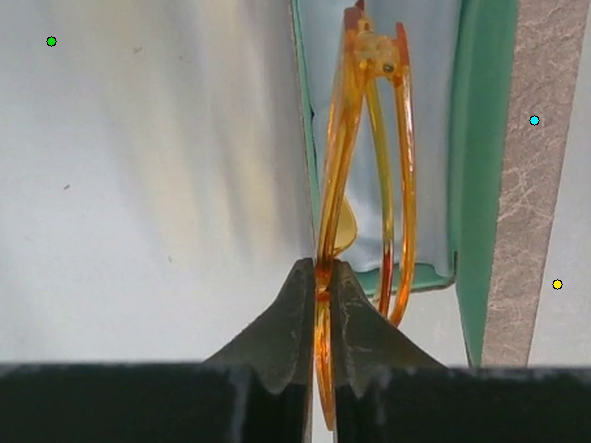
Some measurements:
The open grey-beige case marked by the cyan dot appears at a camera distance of 128 millimeters.
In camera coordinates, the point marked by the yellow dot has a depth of 257 millimeters.
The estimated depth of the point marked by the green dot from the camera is 196 millimeters.
